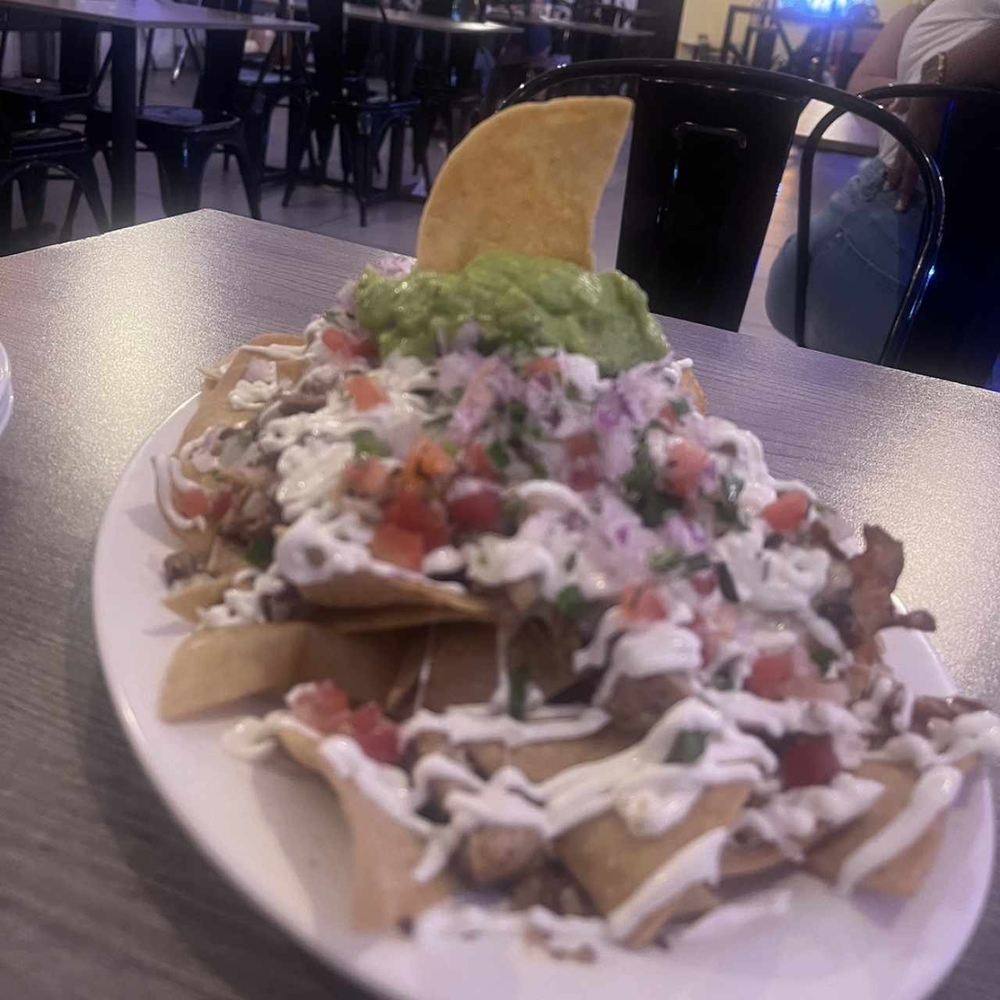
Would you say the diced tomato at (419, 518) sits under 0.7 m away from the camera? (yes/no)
yes

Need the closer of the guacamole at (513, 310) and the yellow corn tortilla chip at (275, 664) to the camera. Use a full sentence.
Between the guacamole at (513, 310) and the yellow corn tortilla chip at (275, 664), the lens is nearest to the yellow corn tortilla chip.

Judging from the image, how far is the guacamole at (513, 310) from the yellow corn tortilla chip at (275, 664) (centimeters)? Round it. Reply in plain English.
Straight-line distance, the guacamole at (513, 310) to the yellow corn tortilla chip at (275, 664): 14 cm.

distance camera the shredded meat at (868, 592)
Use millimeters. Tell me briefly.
The depth of the shredded meat at (868, 592) is 415 mm.

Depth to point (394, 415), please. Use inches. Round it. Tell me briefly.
Point (394, 415) sits 17 in from the camera.

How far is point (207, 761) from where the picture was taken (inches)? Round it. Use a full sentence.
The estimated depth of point (207, 761) from the camera is 14 in.

